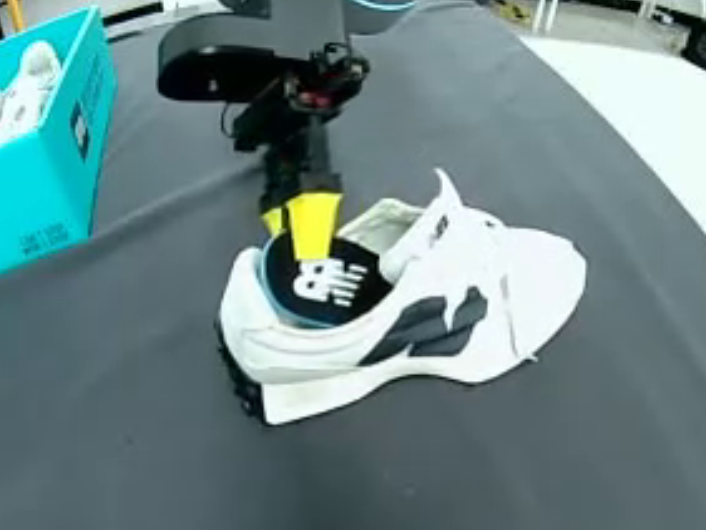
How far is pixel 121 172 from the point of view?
56.8 centimetres

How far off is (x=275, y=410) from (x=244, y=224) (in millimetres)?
208

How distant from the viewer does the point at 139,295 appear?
44.5 cm

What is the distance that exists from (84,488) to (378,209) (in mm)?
286

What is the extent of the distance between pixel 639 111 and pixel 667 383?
238.4 centimetres

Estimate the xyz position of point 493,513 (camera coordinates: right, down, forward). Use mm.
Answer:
(93, 165, 318)

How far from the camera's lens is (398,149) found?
58.6 centimetres

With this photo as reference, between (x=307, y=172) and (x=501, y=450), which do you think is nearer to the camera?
(x=307, y=172)

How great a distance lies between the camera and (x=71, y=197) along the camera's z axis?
463mm

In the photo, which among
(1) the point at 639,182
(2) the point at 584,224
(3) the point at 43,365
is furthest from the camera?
(1) the point at 639,182

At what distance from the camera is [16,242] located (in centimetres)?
45.4

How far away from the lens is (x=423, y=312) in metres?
0.338

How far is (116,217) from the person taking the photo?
1.693ft

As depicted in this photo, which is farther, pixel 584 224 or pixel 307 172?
pixel 584 224

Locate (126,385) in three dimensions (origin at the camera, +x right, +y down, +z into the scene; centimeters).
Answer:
(-18.0, 8.4, 38.5)

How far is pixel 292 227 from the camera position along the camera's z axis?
0.310m

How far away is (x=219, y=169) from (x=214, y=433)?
0.304 metres

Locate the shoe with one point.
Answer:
(418, 300)
